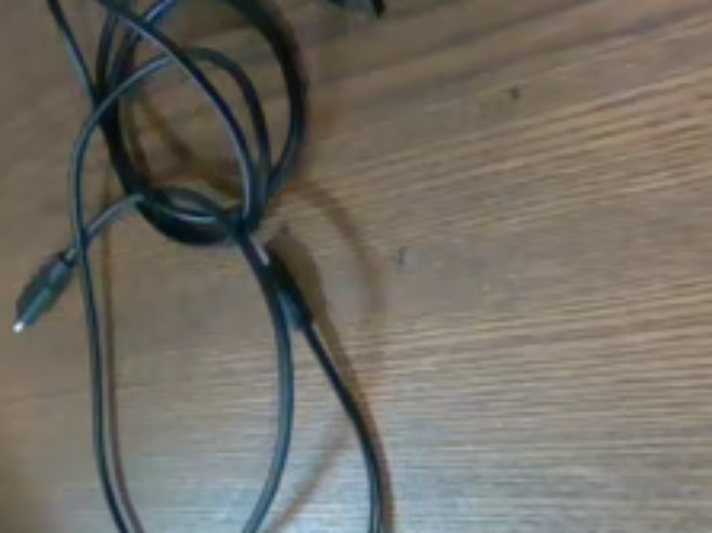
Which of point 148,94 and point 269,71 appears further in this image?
point 148,94

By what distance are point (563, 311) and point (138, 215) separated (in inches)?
6.06

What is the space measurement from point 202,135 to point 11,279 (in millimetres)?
117

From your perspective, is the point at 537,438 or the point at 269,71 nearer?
the point at 537,438

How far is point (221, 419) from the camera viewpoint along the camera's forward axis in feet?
1.105

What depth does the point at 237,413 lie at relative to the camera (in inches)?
13.09

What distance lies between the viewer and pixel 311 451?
0.316 m

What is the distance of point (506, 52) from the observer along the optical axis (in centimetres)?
26.4

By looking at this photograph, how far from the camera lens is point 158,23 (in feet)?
1.086

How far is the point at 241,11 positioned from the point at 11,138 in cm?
11.9

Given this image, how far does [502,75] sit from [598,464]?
0.100m

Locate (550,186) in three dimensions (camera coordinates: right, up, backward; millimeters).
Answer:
(47, 19, -261)

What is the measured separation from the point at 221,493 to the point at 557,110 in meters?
0.169

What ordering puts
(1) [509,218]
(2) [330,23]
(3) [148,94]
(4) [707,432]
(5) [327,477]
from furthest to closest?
(3) [148,94] → (5) [327,477] → (2) [330,23] → (1) [509,218] → (4) [707,432]

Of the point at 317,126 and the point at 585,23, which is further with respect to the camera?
the point at 317,126

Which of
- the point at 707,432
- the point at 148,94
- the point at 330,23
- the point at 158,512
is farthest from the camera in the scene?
the point at 158,512

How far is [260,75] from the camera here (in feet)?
1.017

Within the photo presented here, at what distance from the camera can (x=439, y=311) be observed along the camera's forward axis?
0.931 feet

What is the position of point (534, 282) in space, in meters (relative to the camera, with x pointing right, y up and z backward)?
(0.045, -0.005, -0.266)

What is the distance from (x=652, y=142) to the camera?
245mm

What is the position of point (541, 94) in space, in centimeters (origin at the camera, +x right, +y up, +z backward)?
(4.4, 4.1, -26.0)

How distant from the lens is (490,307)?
0.274m

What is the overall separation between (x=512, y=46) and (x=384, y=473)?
0.124m
